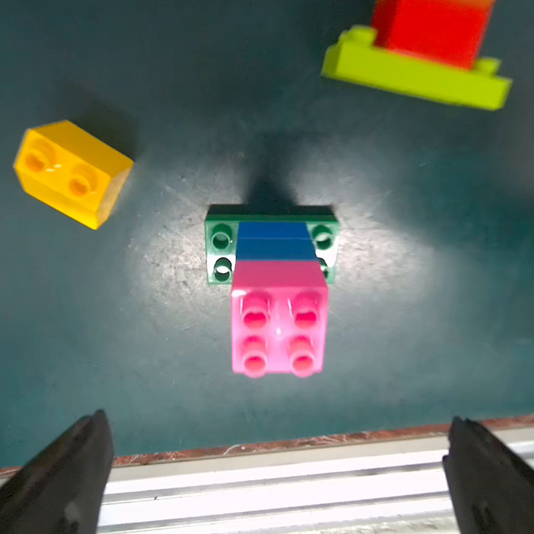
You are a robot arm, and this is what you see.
the pink brick seen at (x=280, y=292) real width	3.3 cm.
farther one between the pink brick seen at (x=280, y=292) and the green brick seen at (x=219, y=223)	The green brick.
lens-to-yellow brick seen at (x=70, y=170) distance	13.7 cm.
